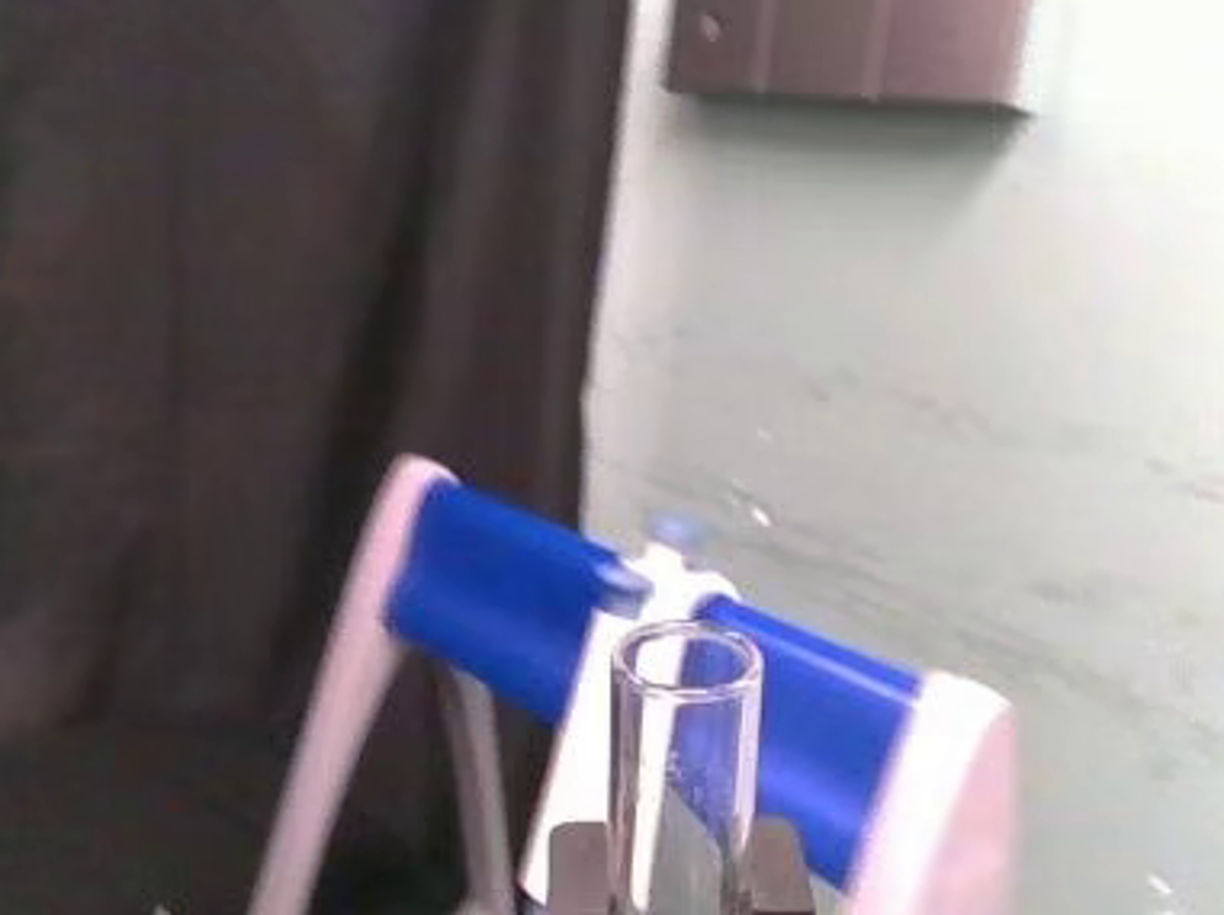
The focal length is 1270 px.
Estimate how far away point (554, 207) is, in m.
0.93
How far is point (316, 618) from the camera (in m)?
0.94
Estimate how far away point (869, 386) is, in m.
0.84
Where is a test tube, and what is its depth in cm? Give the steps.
Pixel: (666, 845)
Endpoints: (610, 871), (742, 872)
Span in the image = √((742 − 610)² + (872 − 871)²) = 132 px
Physical span ≈ 1.4 cm
Distance = focal length × physical span ÷ span in the image = 1270 × 1.4 ÷ 132 = 13.5 cm
